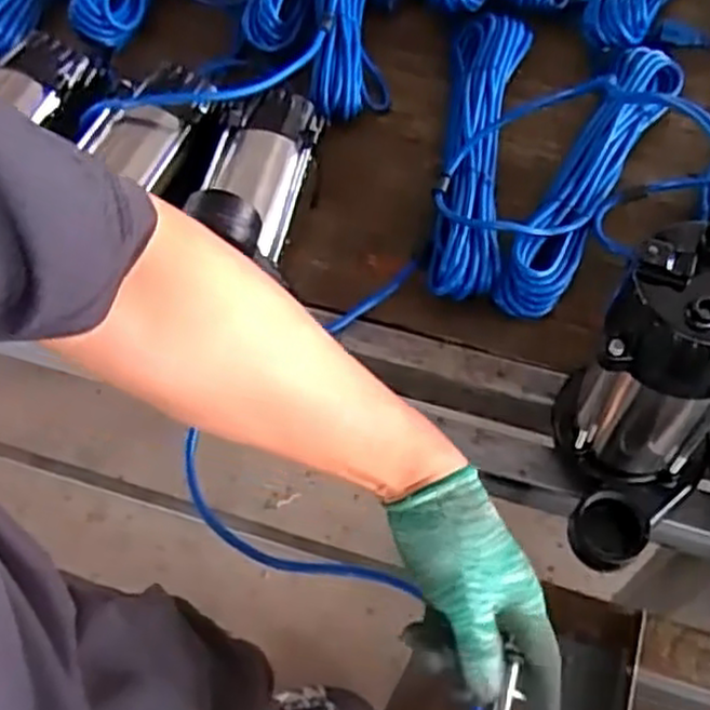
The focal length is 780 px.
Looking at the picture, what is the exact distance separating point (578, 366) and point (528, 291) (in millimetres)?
79

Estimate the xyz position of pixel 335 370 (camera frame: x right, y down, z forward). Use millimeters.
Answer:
(-10, 8, 450)

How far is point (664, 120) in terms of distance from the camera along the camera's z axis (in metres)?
0.799

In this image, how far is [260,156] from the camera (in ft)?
2.367

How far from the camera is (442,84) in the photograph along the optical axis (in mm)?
858

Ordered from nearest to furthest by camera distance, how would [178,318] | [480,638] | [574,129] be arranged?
[178,318]
[480,638]
[574,129]

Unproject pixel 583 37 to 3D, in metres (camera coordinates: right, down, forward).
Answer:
(0.254, -0.353, 0.838)

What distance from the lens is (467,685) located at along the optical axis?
1.546ft

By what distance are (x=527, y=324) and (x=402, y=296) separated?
117 millimetres

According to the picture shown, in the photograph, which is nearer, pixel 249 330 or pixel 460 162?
pixel 249 330

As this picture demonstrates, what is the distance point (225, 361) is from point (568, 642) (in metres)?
0.326

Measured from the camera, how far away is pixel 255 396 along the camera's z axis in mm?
425

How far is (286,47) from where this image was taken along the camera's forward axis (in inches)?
34.08

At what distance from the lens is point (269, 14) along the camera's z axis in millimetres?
853

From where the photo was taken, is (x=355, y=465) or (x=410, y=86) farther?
(x=410, y=86)

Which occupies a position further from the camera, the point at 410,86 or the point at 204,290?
the point at 410,86

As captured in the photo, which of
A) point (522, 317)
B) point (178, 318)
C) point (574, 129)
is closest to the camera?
point (178, 318)

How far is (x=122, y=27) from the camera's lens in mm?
872

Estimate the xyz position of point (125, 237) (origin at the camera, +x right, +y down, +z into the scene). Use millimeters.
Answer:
(-105, -55, 379)

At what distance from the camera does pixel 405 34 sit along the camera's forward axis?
0.882 m

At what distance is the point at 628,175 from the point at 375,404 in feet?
1.635

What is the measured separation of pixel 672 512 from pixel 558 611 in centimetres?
12.0

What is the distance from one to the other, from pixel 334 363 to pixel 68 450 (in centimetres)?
127.1
